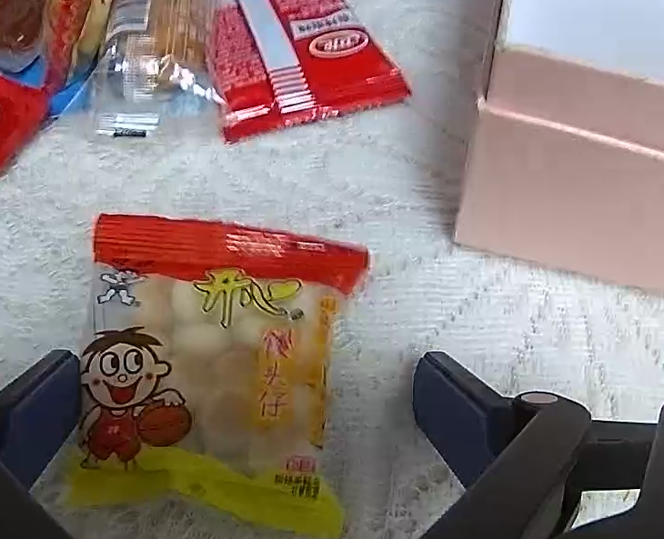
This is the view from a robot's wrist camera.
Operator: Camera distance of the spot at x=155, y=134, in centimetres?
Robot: 21.4
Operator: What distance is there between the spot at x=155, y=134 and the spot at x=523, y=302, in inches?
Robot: 5.0
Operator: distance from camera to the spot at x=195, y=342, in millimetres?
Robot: 145
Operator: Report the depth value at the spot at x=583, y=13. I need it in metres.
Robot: 0.263
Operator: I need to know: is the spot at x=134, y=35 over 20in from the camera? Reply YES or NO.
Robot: NO.
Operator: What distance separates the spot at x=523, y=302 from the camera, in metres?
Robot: 0.178
